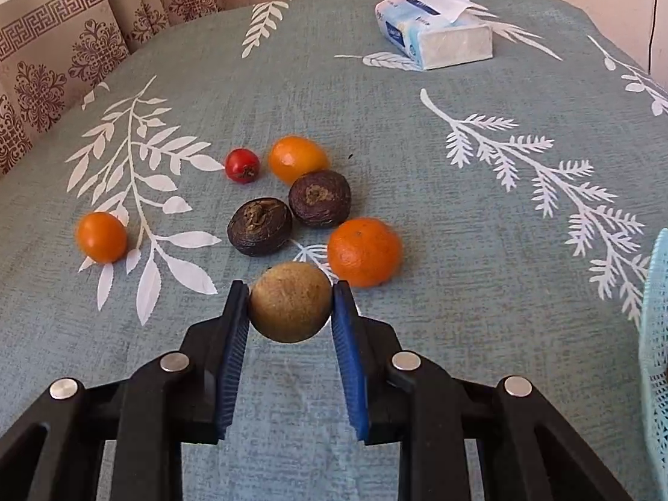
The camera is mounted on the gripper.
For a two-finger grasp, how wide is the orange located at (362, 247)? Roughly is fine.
about 4 cm
